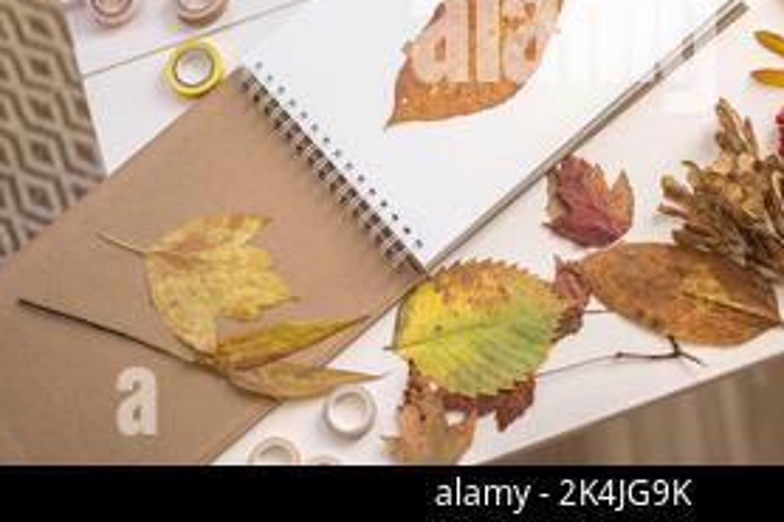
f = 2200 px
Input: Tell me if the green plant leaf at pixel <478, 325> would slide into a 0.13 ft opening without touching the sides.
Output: nope
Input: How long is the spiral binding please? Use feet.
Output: 0.6 ft
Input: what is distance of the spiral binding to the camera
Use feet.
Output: 5.2 ft
